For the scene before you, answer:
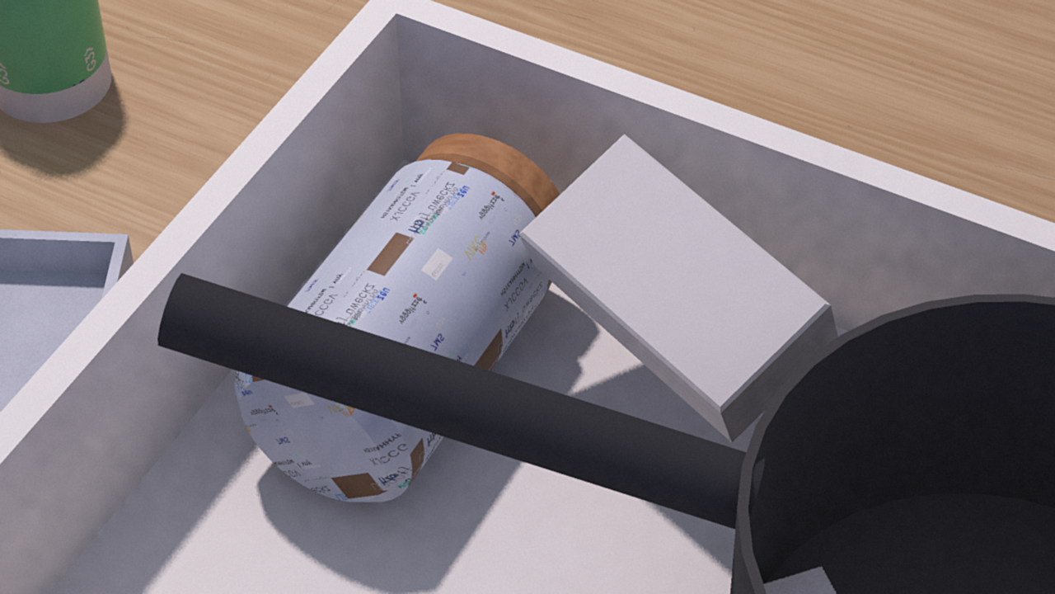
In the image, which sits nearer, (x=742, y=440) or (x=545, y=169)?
(x=742, y=440)

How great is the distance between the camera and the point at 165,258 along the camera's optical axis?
0.68m

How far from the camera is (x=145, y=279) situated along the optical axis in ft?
2.23

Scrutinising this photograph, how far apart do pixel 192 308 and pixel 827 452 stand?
0.20 metres

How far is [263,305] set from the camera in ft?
1.99

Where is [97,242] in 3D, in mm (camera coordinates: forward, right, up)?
(765, -152, 19)

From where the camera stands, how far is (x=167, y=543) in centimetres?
69.9

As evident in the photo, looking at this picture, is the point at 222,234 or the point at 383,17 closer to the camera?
the point at 222,234

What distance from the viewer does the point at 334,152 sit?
0.76m

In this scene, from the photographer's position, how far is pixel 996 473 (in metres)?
0.70

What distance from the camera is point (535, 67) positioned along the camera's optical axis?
2.454 ft

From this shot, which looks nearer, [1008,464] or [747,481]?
[747,481]

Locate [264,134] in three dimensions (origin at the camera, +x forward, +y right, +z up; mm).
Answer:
(722, -87, 54)

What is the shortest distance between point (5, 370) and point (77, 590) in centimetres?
9.8

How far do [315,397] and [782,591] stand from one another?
0.506ft

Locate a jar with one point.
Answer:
[415, 291]

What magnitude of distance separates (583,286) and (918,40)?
251 millimetres

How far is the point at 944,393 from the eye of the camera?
0.67 metres
